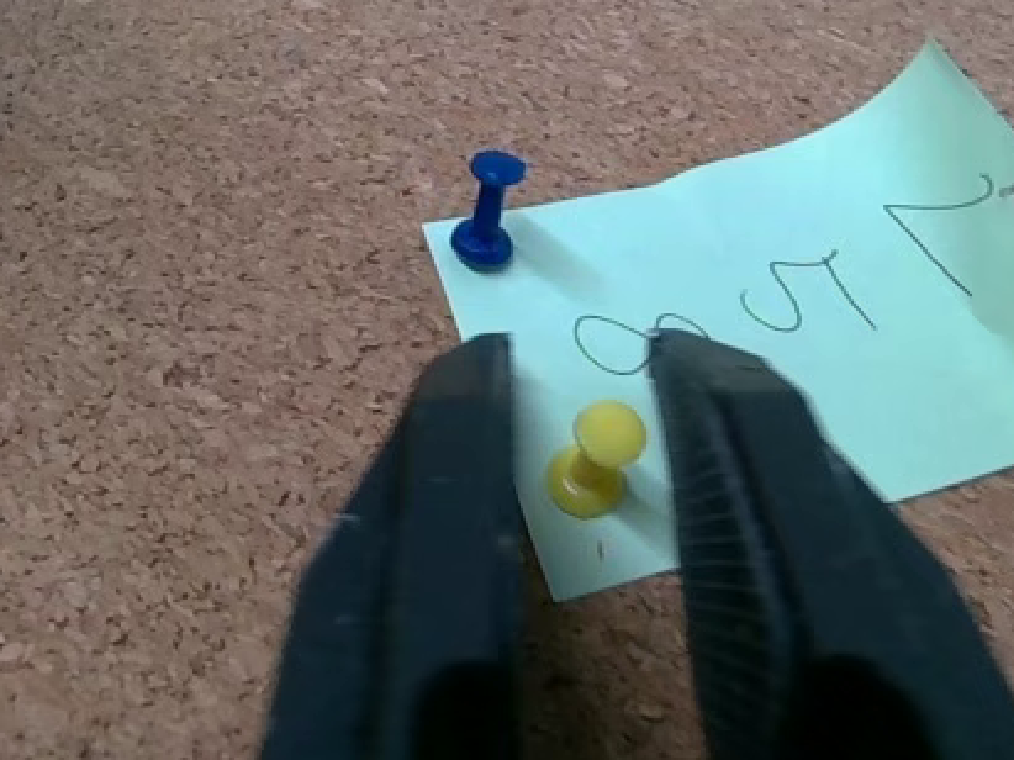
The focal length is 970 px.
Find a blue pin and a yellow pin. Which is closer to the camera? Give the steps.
Blue pin: pixel (487, 210), depth ~ 11.4 cm
Yellow pin: pixel (595, 460), depth ~ 8.9 cm
Comparison: 8.9 < 11.4
Closer: yellow pin
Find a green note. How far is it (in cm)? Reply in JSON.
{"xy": [798, 336], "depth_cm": 11.3}
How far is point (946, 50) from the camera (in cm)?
15.5
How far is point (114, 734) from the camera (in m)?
0.08
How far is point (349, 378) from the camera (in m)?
0.11
